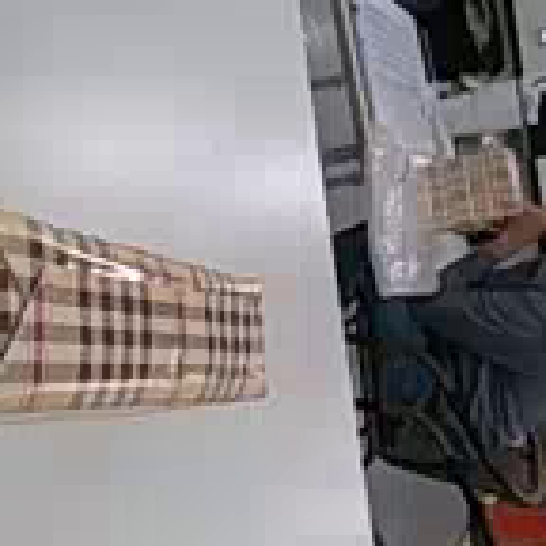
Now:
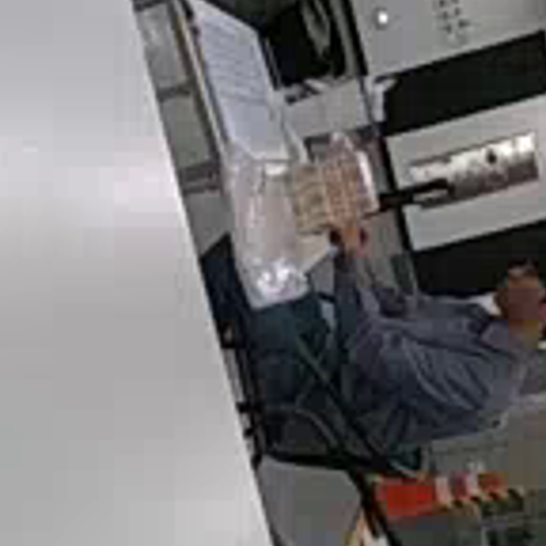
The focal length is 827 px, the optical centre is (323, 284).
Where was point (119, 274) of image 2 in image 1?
[245, 216]
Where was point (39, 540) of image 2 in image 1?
[127, 463]
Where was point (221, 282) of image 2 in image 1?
[352, 271]
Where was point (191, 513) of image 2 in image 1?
[290, 475]
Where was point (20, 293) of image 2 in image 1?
[141, 210]
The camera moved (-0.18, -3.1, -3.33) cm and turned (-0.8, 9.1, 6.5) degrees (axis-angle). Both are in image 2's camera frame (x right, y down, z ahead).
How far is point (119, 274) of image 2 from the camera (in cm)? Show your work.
Same point in image 1: (245, 216)
Lens distortion: small
Without the rotation = (245, 216) rotated by (0.8, -9.1, -6.5) degrees = (101, 219)
Shift in y = 219 - 274 = -55 px
Pixels from centre = 219 - 284 = -65 px
Depth = (focal length * move down - pixels from centre * move ahead) / shift = (827 * (-3.1) - (-65) * (-3.33)) / (-55) = (-2563.7 - 216.45) / (-55) = -2780.15 / (-55) = 50.5 cm
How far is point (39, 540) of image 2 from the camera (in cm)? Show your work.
Same point in image 1: (127, 463)
Lens distortion: small
Without the rotation = (127, 463) rotated by (0.8, -9.1, -6.5) degrees = (5, 489)
Shift in y = 489 - 540 = -51 px
Pixels from centre = 489 - 284 = 205 px
Depth = (focal length * move down - pixels from centre * move ahead) / shift = (827 * (-3.1) - 205 * (-3.33)) / (-51) = (-2563.7 - (-682.65)) / (-51) = -1881.05 / (-51) = 36.9 cm
